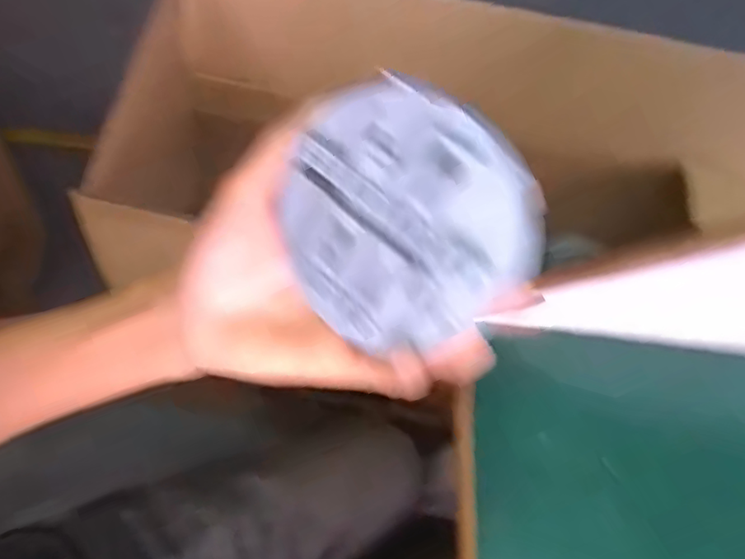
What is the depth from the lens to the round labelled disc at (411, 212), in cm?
23.7
